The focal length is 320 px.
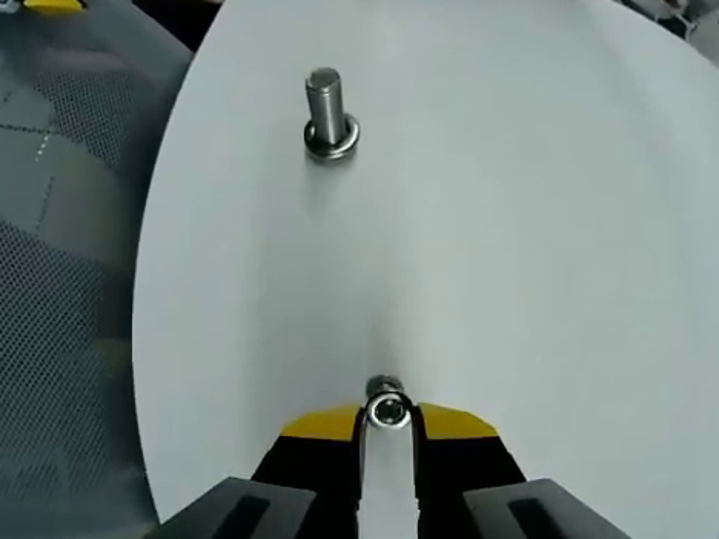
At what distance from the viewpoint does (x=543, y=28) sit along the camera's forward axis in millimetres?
259

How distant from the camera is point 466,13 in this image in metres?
0.26

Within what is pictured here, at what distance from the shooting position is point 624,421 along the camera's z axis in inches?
6.57

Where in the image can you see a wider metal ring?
(332,138)

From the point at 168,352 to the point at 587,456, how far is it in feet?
1.00

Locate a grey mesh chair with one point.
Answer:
(16, 232)

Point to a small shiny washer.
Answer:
[386, 410]

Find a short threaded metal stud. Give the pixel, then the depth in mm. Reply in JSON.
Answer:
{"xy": [324, 103], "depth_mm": 164}

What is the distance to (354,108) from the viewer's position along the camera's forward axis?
22.5 centimetres

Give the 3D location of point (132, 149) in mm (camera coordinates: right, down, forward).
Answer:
(-207, -106, 226)

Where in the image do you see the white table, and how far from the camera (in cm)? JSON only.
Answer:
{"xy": [538, 203], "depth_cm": 20.6}

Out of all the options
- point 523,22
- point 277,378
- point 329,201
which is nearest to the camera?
point 277,378

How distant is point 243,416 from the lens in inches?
7.01

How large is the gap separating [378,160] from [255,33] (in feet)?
0.69

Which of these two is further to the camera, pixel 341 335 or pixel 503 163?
pixel 503 163

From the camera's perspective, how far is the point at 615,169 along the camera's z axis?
0.700 ft

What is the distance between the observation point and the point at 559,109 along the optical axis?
0.745 ft

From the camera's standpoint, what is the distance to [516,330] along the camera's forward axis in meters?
0.19

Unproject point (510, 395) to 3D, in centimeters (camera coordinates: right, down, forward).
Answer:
(9.4, 8.0, 17.8)

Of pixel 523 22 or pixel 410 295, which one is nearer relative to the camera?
pixel 410 295

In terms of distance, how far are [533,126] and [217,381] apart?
0.30 meters

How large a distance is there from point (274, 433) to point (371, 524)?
0.09 metres
